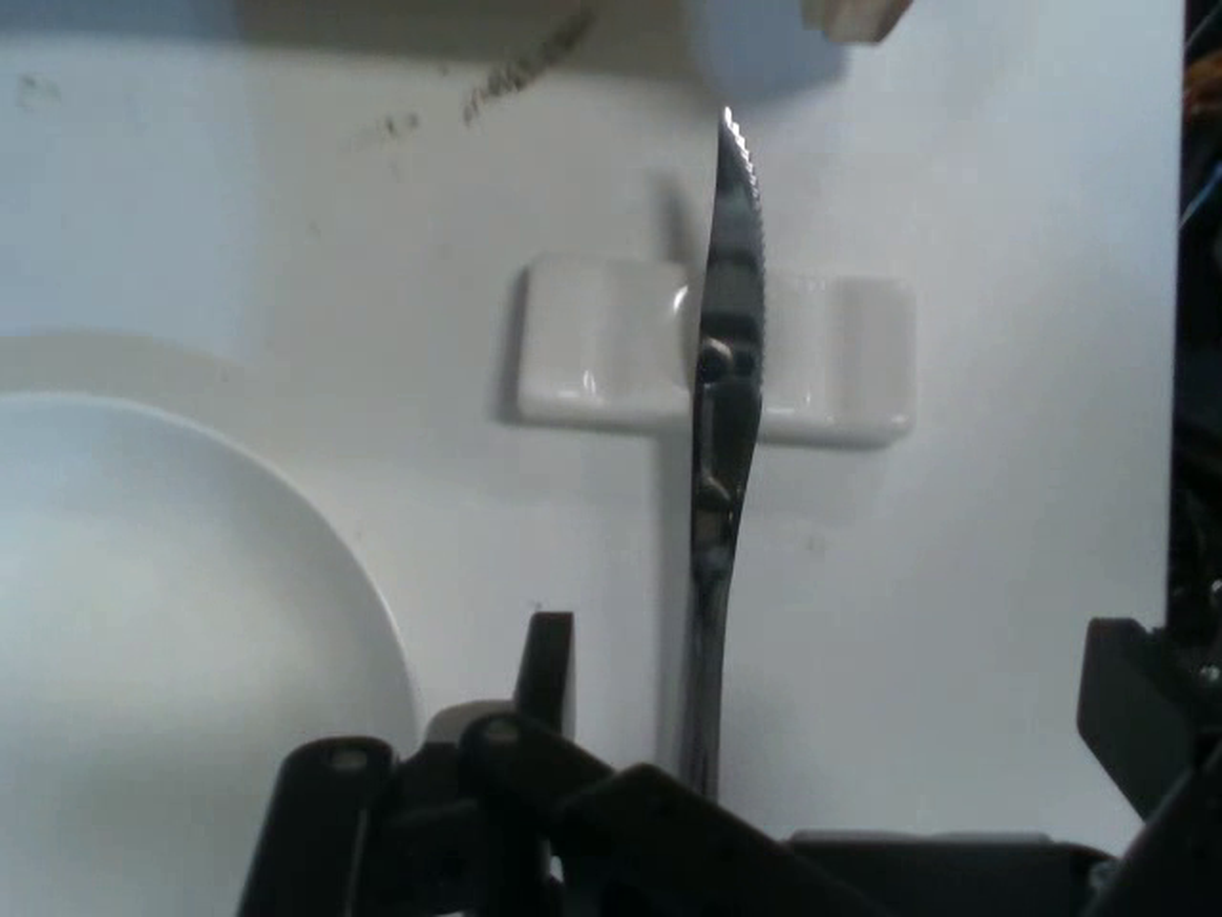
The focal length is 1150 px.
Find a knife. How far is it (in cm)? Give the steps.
Position in the image: (724, 383)
Endpoints: (692, 454), (754, 457)
Apparent span = √((754 − 692)² + (457 − 454)²) = 62 px
True span ≈ 1.5 cm
Depth = focal length × true span / apparent span = 1150 × 1.5 / 62 = 27.8 cm
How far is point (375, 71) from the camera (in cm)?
30.6
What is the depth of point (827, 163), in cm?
31.2
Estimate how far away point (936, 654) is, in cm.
30.3
